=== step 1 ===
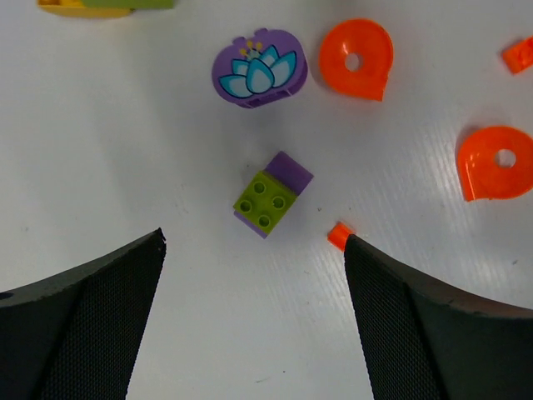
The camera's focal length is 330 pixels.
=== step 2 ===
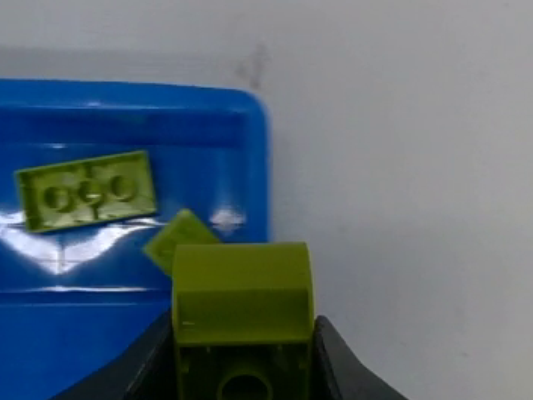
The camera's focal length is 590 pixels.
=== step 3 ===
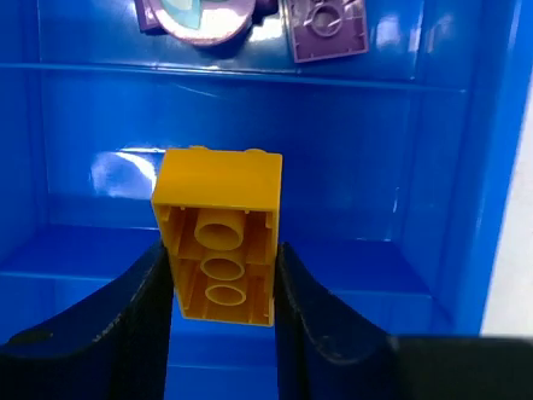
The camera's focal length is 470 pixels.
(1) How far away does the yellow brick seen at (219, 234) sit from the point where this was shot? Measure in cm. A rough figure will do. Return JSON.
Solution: {"estimate_cm": 13}
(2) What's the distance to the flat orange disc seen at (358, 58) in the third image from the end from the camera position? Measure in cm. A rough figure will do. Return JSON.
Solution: {"estimate_cm": 21}
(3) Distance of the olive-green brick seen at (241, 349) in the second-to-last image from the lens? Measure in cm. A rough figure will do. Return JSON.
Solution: {"estimate_cm": 13}
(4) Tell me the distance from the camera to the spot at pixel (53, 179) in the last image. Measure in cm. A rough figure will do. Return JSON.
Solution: {"estimate_cm": 23}
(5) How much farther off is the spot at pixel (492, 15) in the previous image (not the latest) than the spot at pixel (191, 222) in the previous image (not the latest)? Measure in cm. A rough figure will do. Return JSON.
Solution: {"estimate_cm": 6}
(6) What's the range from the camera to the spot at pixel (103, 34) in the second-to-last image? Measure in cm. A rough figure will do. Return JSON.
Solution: {"estimate_cm": 32}
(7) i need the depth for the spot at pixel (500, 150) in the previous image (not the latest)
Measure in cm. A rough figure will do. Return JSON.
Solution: {"estimate_cm": 35}
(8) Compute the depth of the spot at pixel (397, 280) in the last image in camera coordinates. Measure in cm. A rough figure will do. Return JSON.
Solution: {"estimate_cm": 21}
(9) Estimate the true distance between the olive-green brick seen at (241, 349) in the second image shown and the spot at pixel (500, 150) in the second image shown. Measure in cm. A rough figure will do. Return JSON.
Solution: {"estimate_cm": 28}
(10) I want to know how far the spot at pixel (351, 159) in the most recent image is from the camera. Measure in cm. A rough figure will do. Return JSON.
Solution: {"estimate_cm": 24}
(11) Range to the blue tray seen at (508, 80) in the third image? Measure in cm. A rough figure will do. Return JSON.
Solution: {"estimate_cm": 15}
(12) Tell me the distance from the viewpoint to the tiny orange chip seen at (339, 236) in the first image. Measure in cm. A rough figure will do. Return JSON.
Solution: {"estimate_cm": 24}
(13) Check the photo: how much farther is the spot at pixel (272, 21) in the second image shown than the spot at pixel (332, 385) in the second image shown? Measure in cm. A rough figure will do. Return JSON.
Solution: {"estimate_cm": 24}
